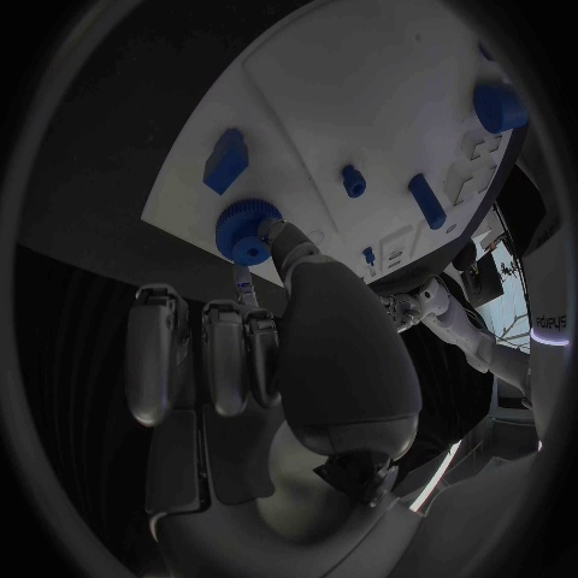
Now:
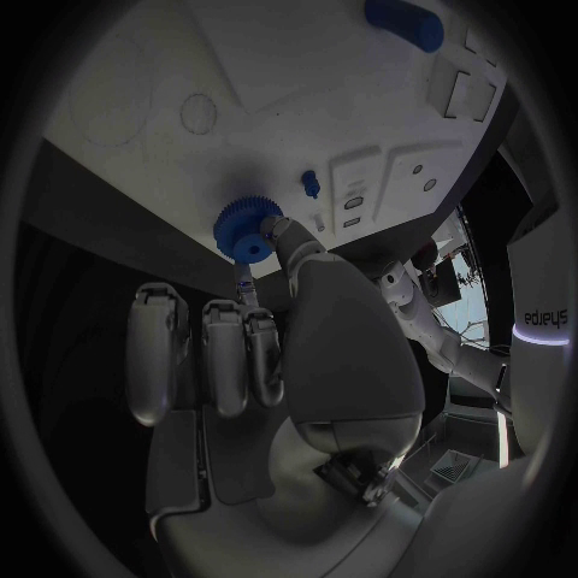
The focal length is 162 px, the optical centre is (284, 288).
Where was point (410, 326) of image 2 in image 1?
[447, 332]
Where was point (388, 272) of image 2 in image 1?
[425, 289]
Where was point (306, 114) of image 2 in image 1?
[369, 226]
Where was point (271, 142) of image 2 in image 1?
[349, 242]
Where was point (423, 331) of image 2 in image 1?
[459, 335]
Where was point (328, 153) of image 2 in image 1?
[379, 237]
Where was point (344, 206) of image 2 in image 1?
[389, 258]
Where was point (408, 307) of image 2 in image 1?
[445, 316]
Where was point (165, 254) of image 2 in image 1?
[263, 299]
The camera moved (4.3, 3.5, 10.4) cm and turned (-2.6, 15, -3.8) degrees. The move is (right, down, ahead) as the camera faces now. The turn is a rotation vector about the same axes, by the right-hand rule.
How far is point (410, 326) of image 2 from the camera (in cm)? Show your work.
Match in image 1: (447, 332)
Lens distortion: too large to triangulate
Depth ≈ 35.6 cm
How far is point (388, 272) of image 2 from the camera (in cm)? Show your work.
Match in image 1: (425, 289)
Lens distortion: too large to triangulate
Depth ≈ 32.3 cm
